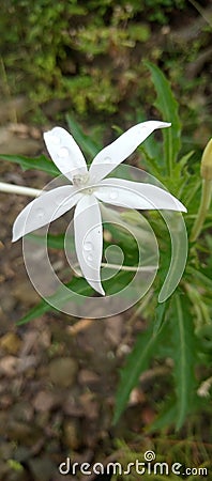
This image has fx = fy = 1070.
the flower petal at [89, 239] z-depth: 42.6 cm
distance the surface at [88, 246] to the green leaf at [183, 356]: 13.5 cm
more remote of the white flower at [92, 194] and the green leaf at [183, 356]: the green leaf
